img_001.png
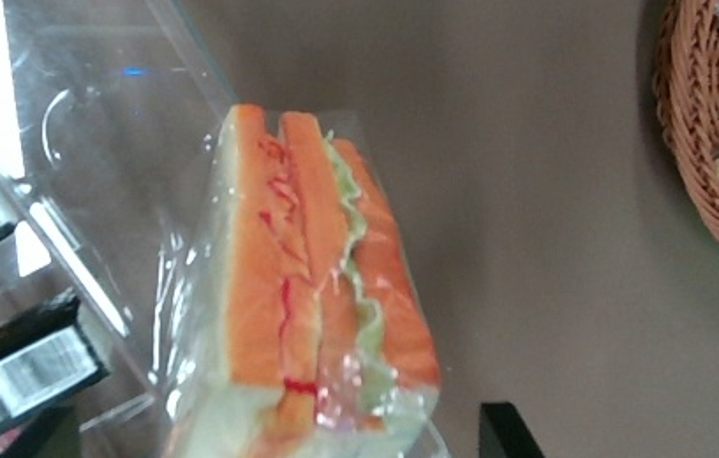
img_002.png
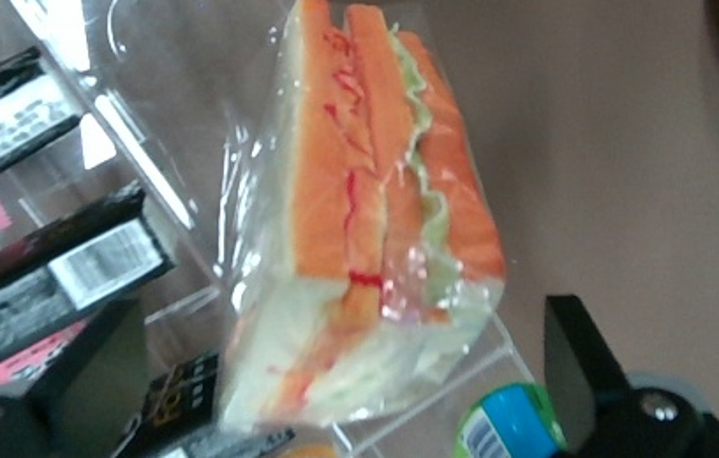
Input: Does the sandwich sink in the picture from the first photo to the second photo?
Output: no
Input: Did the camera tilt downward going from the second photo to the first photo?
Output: no
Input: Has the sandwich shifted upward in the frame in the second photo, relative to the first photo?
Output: yes
